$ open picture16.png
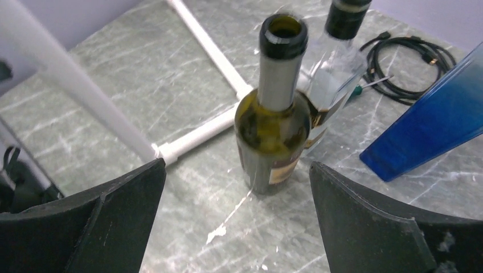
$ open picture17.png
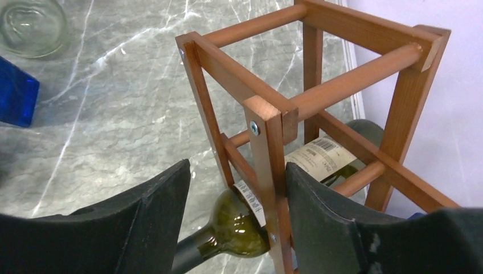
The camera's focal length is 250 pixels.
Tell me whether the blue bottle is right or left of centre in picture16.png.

right

